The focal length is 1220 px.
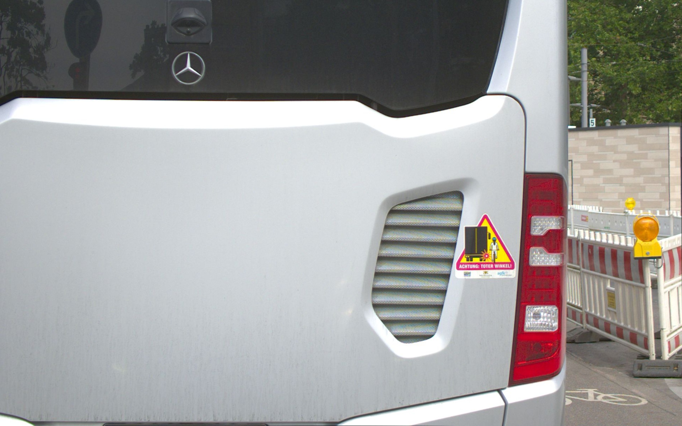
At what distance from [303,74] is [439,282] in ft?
2.61

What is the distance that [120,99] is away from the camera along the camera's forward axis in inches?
151

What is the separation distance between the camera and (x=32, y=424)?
379 centimetres

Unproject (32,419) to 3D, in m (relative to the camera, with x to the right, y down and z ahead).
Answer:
(-0.95, 0.65, 3.79)

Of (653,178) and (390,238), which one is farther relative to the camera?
(653,178)

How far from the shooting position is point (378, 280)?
12.6 feet

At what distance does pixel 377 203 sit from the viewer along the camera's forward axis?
4095 mm

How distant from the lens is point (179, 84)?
149 inches

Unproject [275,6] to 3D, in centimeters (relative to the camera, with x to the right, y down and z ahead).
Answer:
(-20, -63, 380)

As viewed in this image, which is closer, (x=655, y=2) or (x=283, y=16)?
(x=283, y=16)

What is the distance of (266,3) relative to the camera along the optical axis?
379 centimetres

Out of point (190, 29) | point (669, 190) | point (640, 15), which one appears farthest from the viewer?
point (640, 15)

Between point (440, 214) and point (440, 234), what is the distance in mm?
63

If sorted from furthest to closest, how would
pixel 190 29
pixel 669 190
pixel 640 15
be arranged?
1. pixel 640 15
2. pixel 669 190
3. pixel 190 29

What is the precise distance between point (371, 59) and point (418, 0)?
0.76 ft

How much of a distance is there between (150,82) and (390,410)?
1269 millimetres

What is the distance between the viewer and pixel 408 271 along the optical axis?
382 cm

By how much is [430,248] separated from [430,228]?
0.06 meters

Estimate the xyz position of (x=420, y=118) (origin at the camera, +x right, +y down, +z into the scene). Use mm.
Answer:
(257, -283, 3832)

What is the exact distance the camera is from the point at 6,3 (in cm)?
378

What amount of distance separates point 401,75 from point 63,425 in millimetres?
1531

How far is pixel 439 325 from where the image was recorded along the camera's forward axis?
3.90 metres
